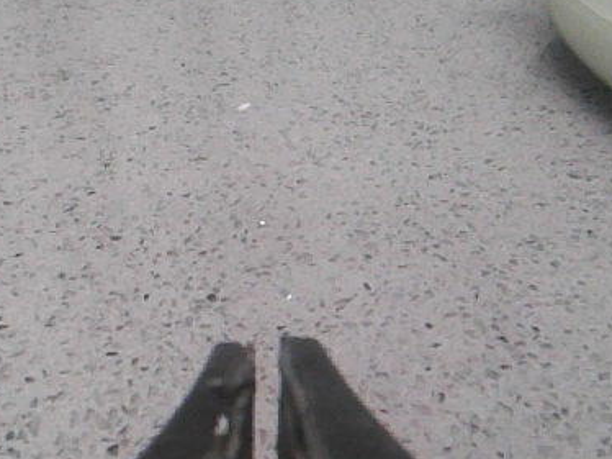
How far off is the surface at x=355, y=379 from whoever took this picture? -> 175 mm
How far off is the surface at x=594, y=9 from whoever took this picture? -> 254 mm
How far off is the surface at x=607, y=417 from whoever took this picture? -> 175 mm
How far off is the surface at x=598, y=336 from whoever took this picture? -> 188 mm
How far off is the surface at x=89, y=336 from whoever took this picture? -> 179 mm
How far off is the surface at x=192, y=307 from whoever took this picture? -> 187 mm
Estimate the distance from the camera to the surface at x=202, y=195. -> 222 mm
